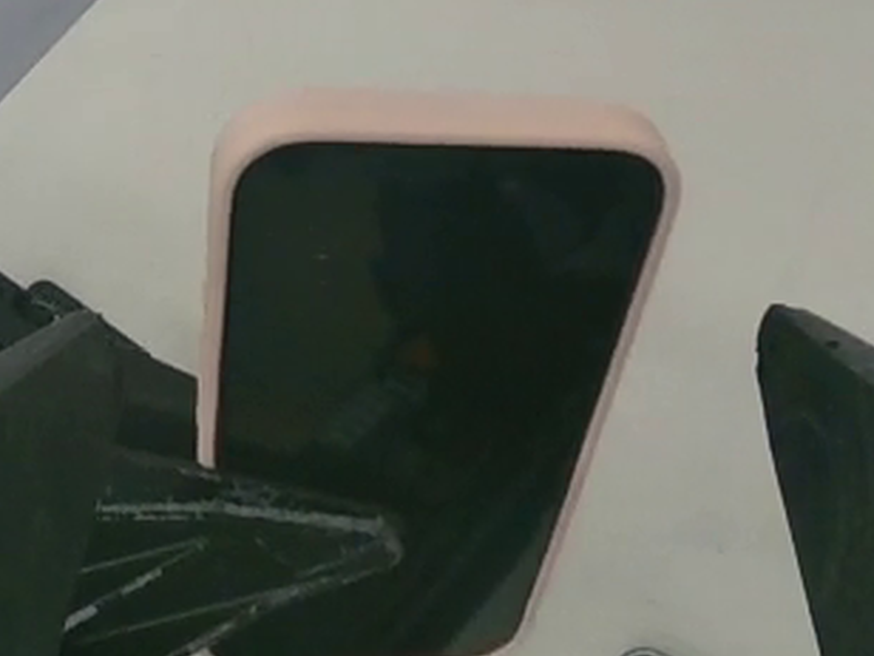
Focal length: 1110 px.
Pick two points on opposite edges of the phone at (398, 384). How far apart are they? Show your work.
Actual span: about 7.3 cm
Endpoints: (203, 372), (605, 398)
Span in the image = sqrt((605 - 203)^2 + (398 - 372)^2) = 403 px
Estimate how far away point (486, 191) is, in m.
0.17
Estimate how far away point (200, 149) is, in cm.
73.8
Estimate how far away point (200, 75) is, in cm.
78.9
